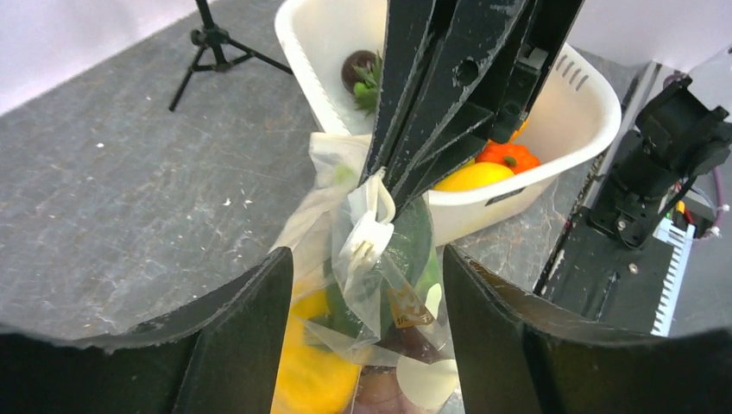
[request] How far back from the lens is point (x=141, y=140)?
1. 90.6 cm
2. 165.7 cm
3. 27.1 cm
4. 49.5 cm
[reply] 4
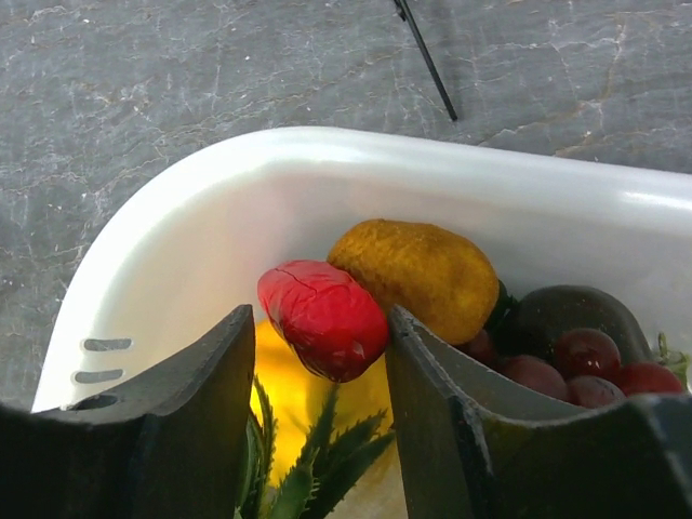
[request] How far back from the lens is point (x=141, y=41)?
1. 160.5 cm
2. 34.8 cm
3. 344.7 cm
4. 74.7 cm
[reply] 2
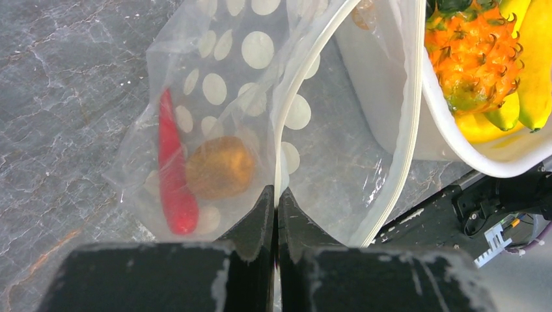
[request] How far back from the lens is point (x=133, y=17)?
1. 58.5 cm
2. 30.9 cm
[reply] 2
